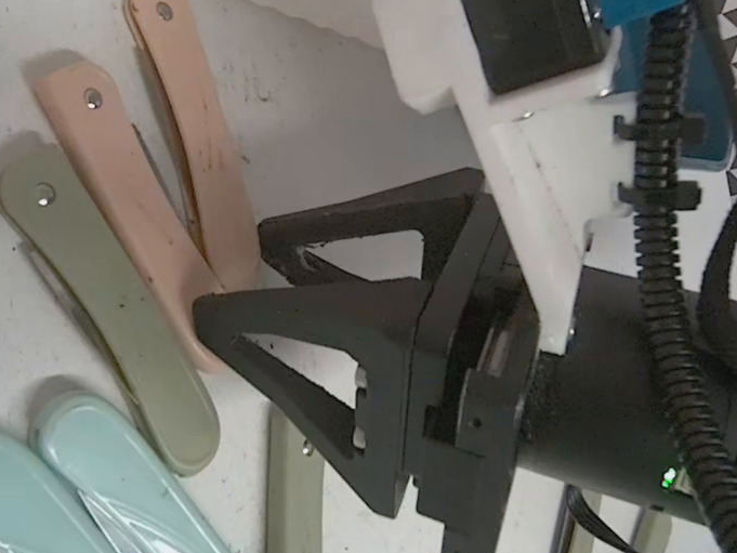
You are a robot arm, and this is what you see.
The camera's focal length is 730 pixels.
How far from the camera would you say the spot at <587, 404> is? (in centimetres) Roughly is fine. 19 centimetres
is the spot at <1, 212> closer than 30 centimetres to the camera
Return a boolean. True
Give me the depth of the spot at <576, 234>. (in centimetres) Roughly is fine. 18 centimetres
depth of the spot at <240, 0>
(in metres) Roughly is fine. 0.28 metres
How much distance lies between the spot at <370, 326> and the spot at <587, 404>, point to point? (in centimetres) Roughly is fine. 6 centimetres
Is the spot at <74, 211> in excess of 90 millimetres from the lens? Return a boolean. True
